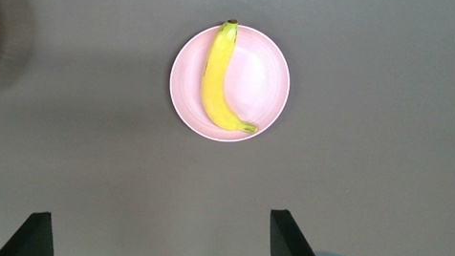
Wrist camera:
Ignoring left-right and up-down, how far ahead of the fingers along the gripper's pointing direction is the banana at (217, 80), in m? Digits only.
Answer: 0.436
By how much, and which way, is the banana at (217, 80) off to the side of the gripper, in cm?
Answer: 6.6 right
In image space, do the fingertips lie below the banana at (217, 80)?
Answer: yes
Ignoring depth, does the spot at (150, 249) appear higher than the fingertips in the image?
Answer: no
